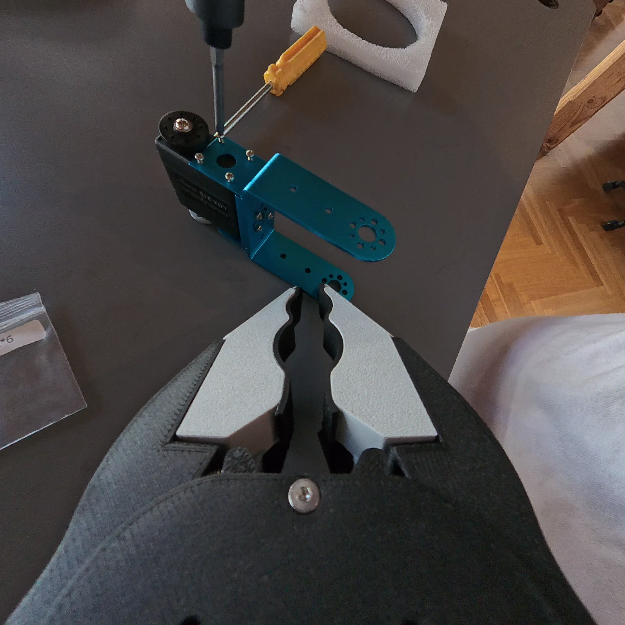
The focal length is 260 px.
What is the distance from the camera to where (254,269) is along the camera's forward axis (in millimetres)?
155

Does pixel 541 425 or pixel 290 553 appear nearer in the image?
pixel 290 553

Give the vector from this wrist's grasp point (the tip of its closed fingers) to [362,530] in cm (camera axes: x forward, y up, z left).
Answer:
(-10.7, -5.2, -0.9)

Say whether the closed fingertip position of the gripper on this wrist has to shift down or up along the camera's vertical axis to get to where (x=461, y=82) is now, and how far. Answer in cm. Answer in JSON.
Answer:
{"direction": "up", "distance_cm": 19.9}

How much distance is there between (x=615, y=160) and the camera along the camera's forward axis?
7.035 feet

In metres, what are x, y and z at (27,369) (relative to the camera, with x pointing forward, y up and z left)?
(0.119, -0.026, 0.130)

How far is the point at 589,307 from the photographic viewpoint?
1.634 meters

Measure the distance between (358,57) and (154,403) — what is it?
0.286m

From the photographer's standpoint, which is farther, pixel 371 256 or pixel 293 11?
pixel 293 11

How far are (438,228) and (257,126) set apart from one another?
14.8cm

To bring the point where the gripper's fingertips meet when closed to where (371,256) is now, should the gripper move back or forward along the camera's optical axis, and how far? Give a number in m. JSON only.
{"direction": "back", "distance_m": 0.046}

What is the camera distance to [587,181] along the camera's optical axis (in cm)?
199.3

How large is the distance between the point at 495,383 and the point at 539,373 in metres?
0.027

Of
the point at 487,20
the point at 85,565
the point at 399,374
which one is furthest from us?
the point at 487,20

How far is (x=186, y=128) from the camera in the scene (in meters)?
0.110

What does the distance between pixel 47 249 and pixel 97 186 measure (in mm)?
45

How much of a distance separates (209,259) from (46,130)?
0.122 meters

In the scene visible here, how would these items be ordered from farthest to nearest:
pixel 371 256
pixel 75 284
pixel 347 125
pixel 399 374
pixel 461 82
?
pixel 461 82 > pixel 347 125 > pixel 75 284 > pixel 371 256 > pixel 399 374

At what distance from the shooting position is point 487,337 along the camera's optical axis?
218 mm

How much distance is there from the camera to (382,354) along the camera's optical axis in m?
0.088

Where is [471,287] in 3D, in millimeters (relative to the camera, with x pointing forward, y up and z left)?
(182, 17, -110)

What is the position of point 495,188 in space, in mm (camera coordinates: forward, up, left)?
(214, 101, -149)

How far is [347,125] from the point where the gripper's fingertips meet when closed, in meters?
0.140

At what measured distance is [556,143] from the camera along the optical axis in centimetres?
189.6

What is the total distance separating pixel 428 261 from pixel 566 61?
13.19 inches

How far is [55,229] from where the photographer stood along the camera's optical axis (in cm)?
13.9

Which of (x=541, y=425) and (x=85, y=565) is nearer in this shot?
(x=85, y=565)
